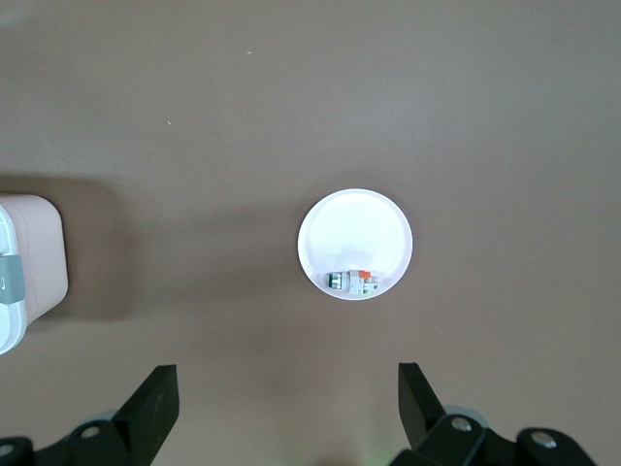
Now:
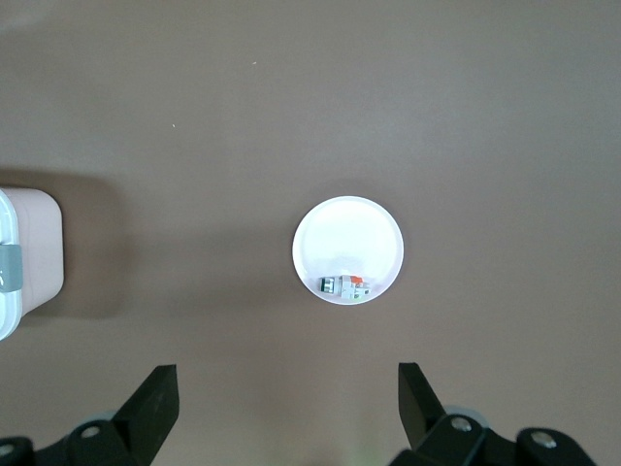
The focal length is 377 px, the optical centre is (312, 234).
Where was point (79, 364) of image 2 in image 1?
[89, 367]
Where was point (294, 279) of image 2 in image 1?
[301, 275]
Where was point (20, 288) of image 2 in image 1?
[23, 298]
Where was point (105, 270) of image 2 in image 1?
[109, 273]
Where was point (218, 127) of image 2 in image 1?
[215, 122]
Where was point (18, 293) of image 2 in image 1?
[22, 303]
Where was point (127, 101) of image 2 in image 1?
[120, 99]
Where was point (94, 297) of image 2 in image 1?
[100, 301]
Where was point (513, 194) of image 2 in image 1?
[527, 180]
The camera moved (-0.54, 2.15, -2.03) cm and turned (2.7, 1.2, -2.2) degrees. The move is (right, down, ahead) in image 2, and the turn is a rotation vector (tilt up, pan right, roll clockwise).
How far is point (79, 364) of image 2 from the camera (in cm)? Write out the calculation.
In image 1: (89, 367)
Lens distortion: small
With the camera's turn undone = (89, 367) rotated by (-2.7, -1.2, 2.2) degrees = (69, 380)
Parallax in y = 380 - 364 = 16 px
Pixels from centre = 380 - 234 = 146 px
Depth = (focal length * move down - pixels from centre * move ahead) / parallax = (377 * 2.15 - 146 * (-2.03)) / 16 = (810.55 - (-296.38)) / 16 = 1106.93 / 16 = 69.2 cm
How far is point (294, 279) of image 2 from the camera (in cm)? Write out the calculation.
In image 1: (301, 275)
Lens distortion: small
With the camera's turn undone = (301, 275) rotated by (-2.7, -1.2, 2.2) degrees = (291, 293)
Parallax in y = 293 - 279 = 14 px
Pixels from centre = 293 - 234 = 59 px
Depth = (focal length * move down - pixels from centre * move ahead) / parallax = (377 * 2.15 - 59 * (-2.03)) / 14 = (810.55 - (-119.77)) / 14 = 930.32 / 14 = 66.5 cm
